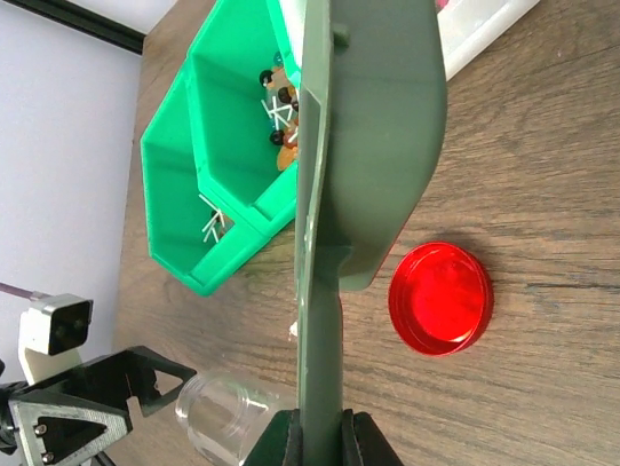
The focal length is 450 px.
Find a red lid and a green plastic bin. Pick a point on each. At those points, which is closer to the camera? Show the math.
Red lid: pixel (439, 294), depth ≈ 26.3 cm
Green plastic bin: pixel (206, 143), depth ≈ 35.0 cm
Depths: 26.3 < 35.0
Closer to the camera: red lid
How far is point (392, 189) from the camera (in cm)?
8.1
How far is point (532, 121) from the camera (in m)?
0.23
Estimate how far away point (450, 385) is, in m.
0.26
